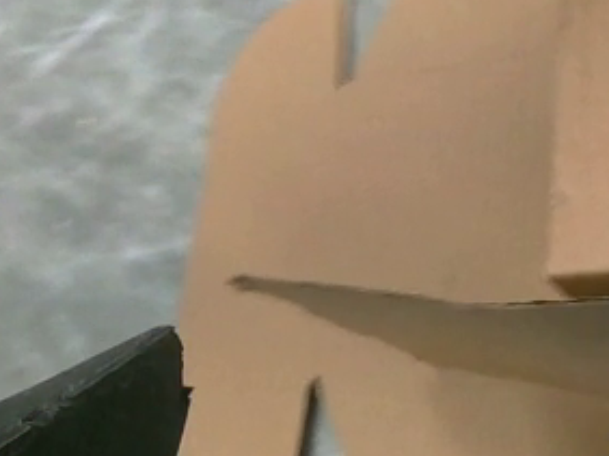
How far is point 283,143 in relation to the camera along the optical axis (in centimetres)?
30.5

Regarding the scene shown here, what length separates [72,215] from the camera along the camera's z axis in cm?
35.4

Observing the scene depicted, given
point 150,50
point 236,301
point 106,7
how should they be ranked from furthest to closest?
point 106,7, point 150,50, point 236,301

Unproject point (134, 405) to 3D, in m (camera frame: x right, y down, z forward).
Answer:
(-0.025, 0.027, 0.133)

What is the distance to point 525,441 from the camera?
221 mm

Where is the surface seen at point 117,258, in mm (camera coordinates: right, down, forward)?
(-68, 11, 332)

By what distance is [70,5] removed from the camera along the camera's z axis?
40.1 cm

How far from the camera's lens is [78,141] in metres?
0.367

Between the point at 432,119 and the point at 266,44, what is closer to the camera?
the point at 432,119

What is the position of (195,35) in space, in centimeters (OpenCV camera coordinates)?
(-4.2, -7.6, 34.9)

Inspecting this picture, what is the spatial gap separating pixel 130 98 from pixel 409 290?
15.9 cm

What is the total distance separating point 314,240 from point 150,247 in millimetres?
72

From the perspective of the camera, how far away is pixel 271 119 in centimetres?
31.2

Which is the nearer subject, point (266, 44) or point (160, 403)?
point (160, 403)

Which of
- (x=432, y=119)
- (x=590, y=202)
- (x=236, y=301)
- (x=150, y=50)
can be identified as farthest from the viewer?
(x=150, y=50)

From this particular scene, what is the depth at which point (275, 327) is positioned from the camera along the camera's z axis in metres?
0.280

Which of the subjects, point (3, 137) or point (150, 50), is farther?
point (3, 137)

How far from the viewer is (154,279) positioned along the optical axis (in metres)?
0.319

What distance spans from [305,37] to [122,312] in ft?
0.393

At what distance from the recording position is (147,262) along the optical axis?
323 mm

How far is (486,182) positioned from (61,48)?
0.726 feet

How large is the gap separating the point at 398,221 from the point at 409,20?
74 millimetres

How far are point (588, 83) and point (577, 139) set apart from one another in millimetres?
10
